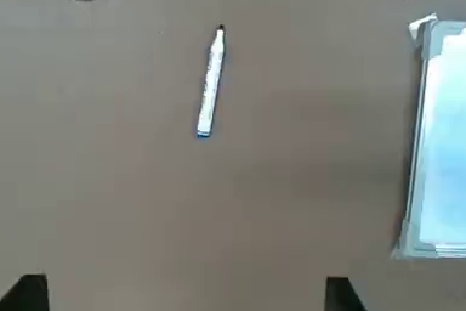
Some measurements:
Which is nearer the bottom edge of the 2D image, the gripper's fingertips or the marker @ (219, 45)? The gripper's fingertips are closer to the bottom edge than the marker @ (219, 45).
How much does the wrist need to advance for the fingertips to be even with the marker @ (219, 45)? Around 0.419 metres to go.
